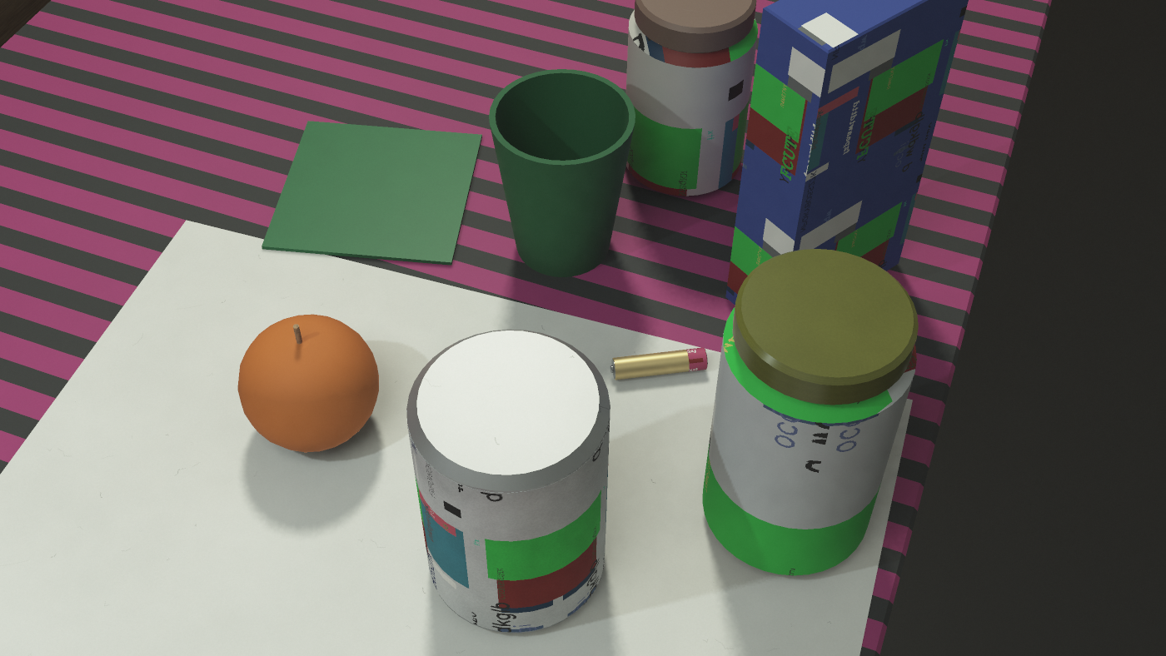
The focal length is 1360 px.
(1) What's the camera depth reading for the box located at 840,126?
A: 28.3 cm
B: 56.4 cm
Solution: B
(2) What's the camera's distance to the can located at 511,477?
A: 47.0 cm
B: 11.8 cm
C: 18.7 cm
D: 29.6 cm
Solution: A
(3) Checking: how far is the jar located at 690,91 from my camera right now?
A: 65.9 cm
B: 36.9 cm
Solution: A
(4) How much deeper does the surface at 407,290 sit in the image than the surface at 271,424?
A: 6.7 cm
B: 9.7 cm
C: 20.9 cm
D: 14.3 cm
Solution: B
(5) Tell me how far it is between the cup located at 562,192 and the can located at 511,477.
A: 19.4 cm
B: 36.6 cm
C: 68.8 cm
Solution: A
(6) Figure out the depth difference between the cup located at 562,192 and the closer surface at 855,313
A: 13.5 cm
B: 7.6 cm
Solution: A
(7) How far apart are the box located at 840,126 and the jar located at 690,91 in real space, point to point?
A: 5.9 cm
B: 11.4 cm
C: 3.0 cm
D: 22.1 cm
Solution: B
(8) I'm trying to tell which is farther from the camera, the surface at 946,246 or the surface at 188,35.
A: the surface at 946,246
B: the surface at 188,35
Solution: B
